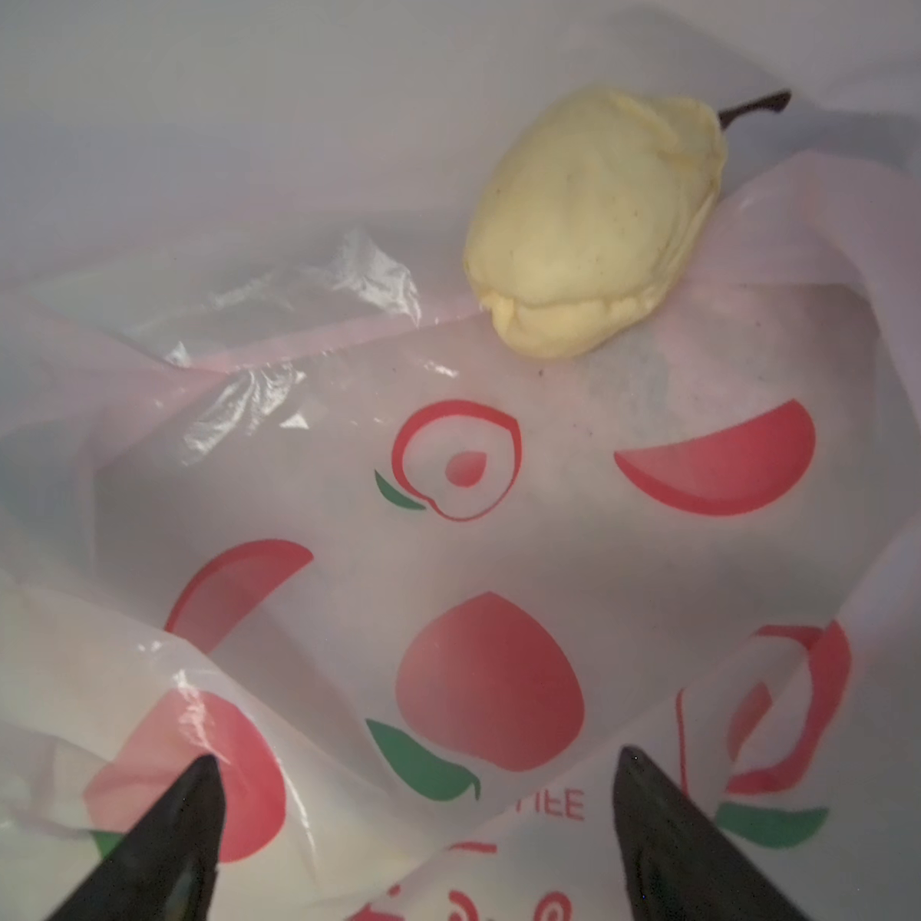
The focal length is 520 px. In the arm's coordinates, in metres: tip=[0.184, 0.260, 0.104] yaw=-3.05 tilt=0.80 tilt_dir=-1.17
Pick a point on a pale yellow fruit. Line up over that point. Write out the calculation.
Pale yellow fruit: pixel (594, 223)
Where the gripper would land: (484, 710)
Gap right in the image: about 0.048 m
Gap up in the image: about 0.131 m
Image right, in the arm's axes = (cos(yaw), sin(yaw)) = (cos(-3.05), sin(-3.05)) = (-0.996, -0.091)
Image up, in the arm's axes = (-sin(yaw), cos(yaw)) = (0.091, -0.996)
Move = gap right * image right + gap up * image up = 0.048 * (-0.996, -0.091) + 0.131 * (0.091, -0.996) = (-0.036, -0.135) m
New position = tip + move = (0.184, 0.260) + (-0.036, -0.135) = (0.148, 0.125) m
Length of the move = sqrt((-0.036)^2 + (-0.135)^2) = 0.140 m
Lined up before moving (within 0.02 m)? 0.140 >= 0.02, so no
